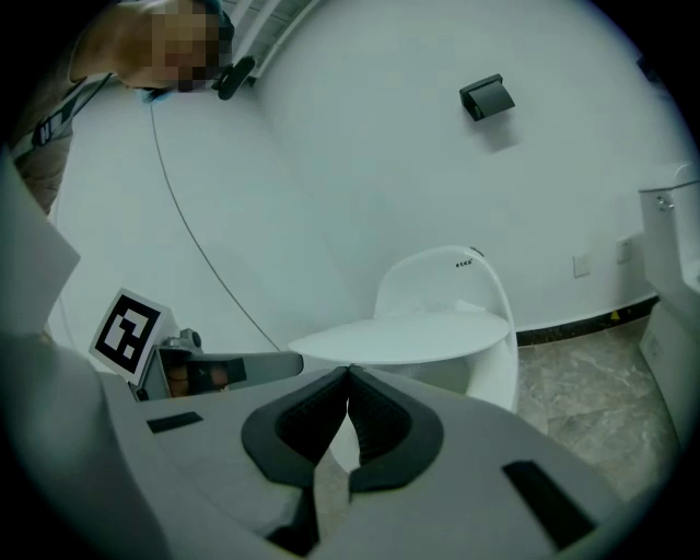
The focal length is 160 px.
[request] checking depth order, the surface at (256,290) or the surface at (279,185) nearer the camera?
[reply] surface at (256,290)
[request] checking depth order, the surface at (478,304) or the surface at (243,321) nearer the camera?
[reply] surface at (478,304)
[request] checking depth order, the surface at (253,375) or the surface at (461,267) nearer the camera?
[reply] surface at (253,375)
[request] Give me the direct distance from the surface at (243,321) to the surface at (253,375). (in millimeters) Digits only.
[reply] 724
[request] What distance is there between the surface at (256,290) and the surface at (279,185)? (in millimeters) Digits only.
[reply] 727
